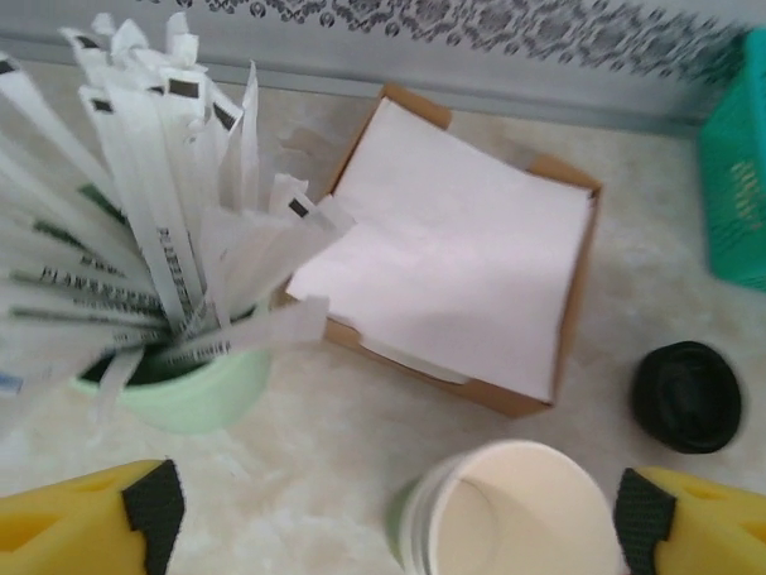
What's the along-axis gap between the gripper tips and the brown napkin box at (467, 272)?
Roughly 28.7 cm.

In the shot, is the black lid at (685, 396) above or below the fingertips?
Above.

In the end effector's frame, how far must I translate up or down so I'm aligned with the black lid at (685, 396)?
17.6 cm down.

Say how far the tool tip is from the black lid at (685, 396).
Roughly 40.2 cm.

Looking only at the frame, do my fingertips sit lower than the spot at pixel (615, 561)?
No.

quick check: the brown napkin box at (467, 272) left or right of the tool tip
Right.

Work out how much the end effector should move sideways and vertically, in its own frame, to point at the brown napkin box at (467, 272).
5.2 cm to the right, 7.2 cm down.

